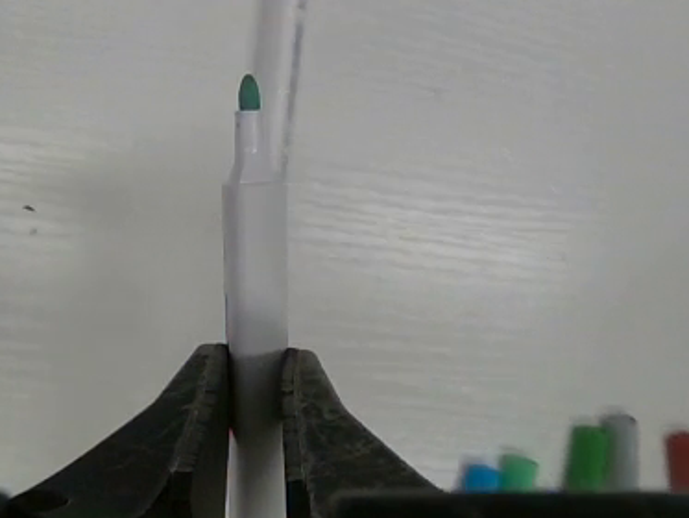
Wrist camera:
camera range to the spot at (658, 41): 11.2 inches.
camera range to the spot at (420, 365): 10.5 inches.
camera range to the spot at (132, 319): 9.3 inches.
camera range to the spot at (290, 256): 9.9 inches.
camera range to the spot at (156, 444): 3.6 inches.
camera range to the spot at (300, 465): 3.4 inches.
